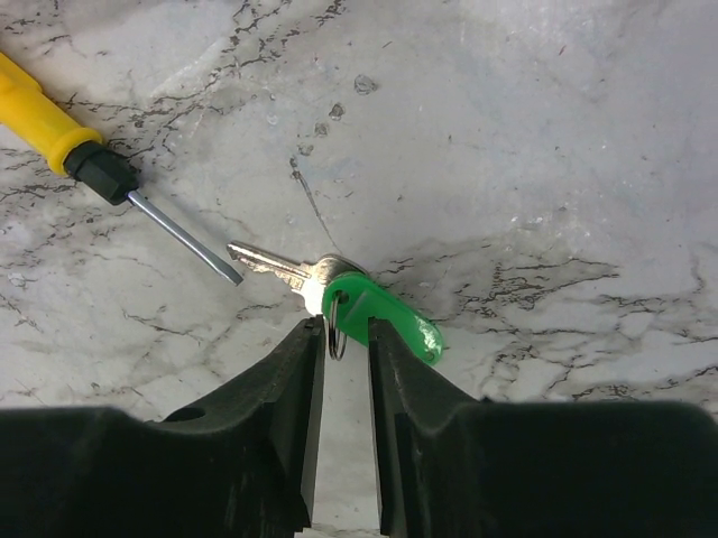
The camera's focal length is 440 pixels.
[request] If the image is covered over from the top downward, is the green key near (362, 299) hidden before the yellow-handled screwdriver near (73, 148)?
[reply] no
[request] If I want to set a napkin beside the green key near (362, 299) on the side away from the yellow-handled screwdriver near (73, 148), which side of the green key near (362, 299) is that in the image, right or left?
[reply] right
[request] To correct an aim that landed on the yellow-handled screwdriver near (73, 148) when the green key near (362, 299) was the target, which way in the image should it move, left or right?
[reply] right
